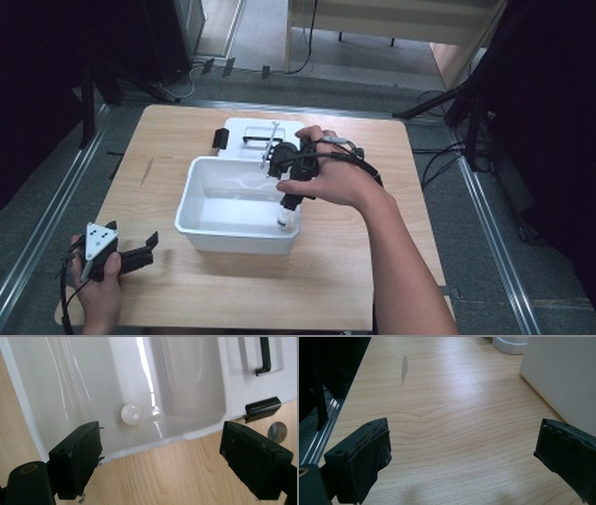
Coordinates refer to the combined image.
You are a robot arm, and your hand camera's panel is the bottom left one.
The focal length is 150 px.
- object width the little white bottle at [132, 413] (millimetres): 35
